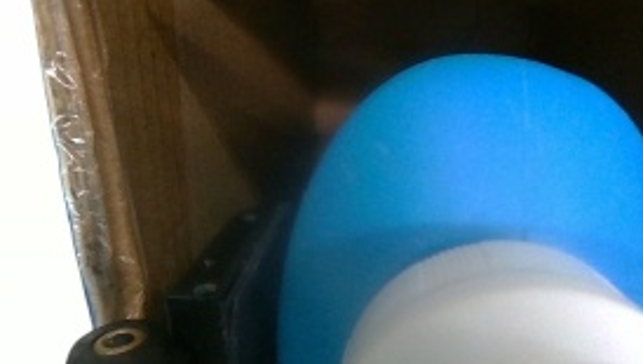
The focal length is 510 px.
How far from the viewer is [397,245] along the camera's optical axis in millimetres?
69

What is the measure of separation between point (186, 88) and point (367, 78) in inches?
5.99

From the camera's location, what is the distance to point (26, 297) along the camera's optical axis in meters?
0.29

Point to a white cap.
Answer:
[482, 275]

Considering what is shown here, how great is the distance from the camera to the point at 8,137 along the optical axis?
0.895 feet

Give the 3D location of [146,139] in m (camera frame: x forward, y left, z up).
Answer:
(0.070, 0.022, 0.005)

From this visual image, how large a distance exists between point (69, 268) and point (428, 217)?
0.867 feet

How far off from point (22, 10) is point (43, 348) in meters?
0.18

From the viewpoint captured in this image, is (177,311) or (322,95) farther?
(322,95)

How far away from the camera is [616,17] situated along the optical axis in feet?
0.36

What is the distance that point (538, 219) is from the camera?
0.07m

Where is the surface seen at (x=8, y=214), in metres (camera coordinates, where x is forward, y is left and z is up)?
(0.283, 0.160, -0.018)

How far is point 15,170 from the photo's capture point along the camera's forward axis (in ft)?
0.91

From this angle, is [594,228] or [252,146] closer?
[594,228]

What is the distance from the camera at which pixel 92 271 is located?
0.07m

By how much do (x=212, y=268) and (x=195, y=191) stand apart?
14 mm

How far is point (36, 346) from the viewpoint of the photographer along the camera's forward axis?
0.30 meters
